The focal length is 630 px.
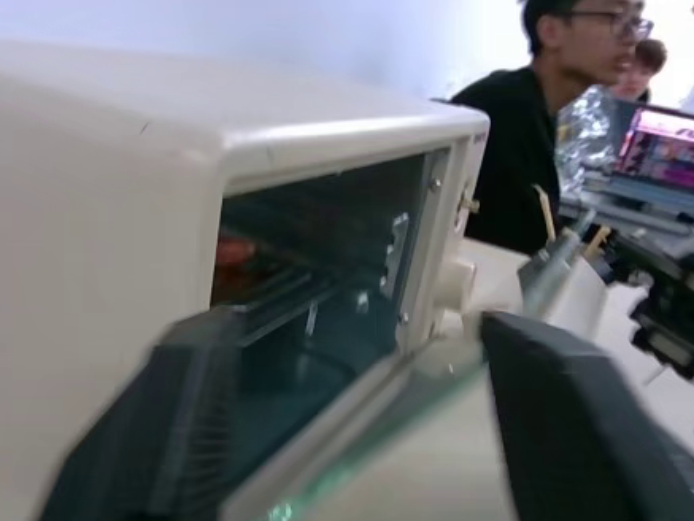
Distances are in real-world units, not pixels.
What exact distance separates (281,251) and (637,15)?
33.26 inches

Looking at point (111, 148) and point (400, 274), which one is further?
point (400, 274)

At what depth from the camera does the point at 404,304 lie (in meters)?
0.440

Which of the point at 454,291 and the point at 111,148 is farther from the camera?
the point at 454,291

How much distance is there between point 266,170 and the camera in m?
0.185

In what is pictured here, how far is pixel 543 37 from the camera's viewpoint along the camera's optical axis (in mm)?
1043

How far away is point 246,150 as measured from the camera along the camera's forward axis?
0.554ft

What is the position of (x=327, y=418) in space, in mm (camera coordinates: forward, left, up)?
(370, 12, -94)

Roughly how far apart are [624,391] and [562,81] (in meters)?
1.083

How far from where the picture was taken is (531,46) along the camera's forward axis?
1.065 metres

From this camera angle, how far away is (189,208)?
0.517 ft

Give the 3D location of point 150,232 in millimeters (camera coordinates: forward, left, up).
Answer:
(165, 52, 7)

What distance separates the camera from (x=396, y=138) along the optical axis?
27.2cm

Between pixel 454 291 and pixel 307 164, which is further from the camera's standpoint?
pixel 454 291

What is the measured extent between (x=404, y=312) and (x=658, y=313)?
166mm

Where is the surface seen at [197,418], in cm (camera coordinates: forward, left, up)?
(6.9, 1.7, -1.8)

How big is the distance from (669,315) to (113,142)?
0.933 feet

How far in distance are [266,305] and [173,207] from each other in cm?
21.0

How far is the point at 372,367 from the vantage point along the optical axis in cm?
43.3

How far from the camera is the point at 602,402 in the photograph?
0.073 m

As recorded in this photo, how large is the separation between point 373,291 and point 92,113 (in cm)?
29.3
